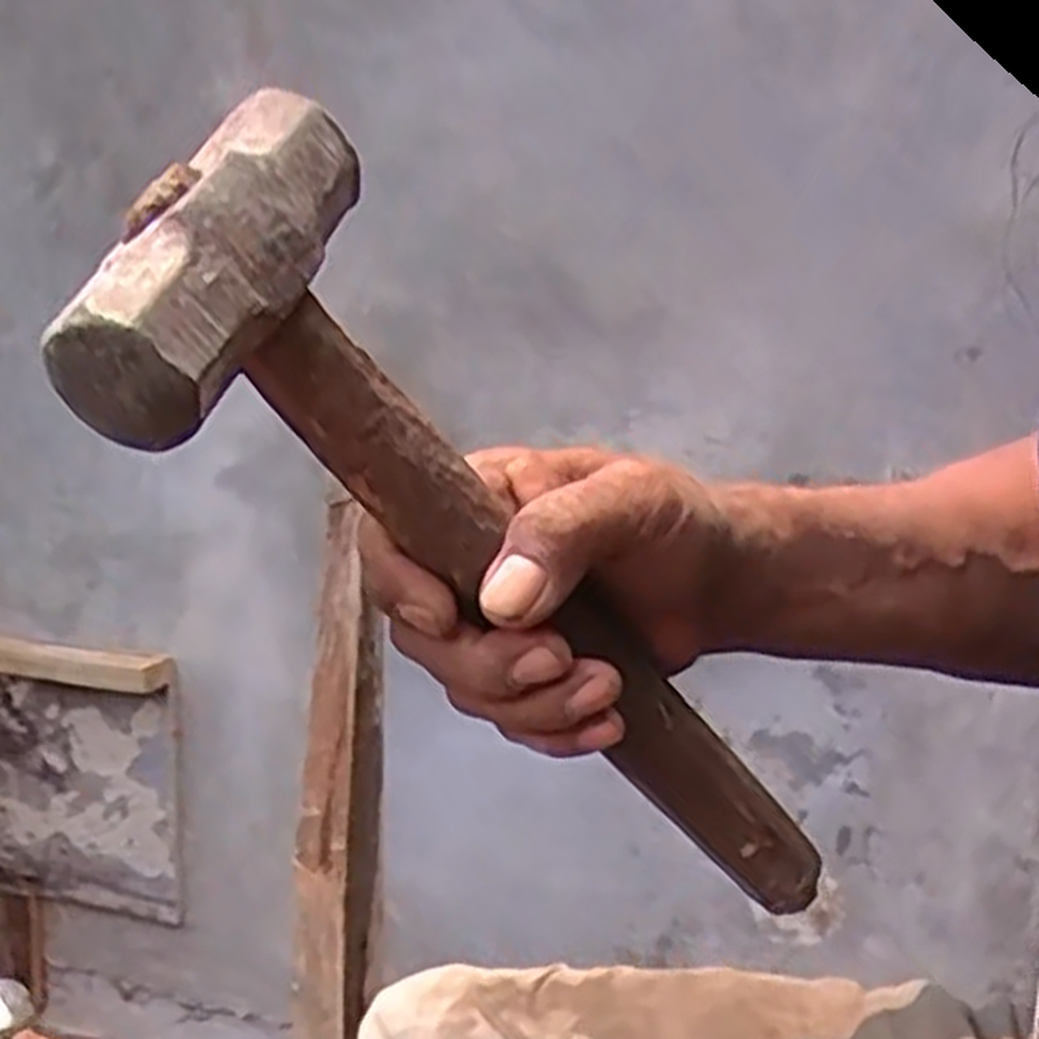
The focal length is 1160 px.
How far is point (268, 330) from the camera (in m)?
0.32
